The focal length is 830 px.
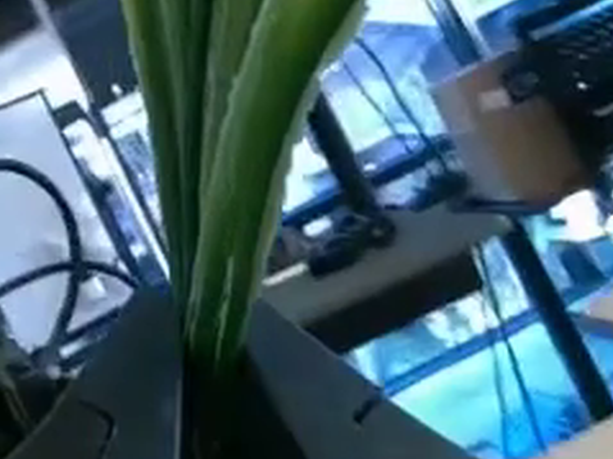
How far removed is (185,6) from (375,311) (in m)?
0.810

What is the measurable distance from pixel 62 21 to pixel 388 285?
2.672 meters

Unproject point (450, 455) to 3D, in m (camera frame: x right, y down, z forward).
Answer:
(0.010, 0.017, 0.069)

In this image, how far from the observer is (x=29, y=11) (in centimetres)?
316.0

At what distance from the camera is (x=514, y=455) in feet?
9.354

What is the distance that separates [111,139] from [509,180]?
5.141 ft

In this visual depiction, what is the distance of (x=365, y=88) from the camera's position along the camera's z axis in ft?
10.862

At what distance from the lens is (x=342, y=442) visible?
69 mm

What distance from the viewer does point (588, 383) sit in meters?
2.737

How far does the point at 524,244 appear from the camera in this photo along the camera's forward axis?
2.702m

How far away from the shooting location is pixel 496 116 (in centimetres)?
236.7

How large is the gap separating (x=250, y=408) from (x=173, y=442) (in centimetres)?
1.6

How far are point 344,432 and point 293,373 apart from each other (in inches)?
0.48

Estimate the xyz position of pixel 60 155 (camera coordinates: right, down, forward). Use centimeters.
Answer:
(-95.6, -28.8, 310.6)

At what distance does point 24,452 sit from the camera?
0.062 metres

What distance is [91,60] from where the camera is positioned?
10.542 ft

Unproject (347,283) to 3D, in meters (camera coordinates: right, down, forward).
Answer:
(0.039, 0.058, 0.942)
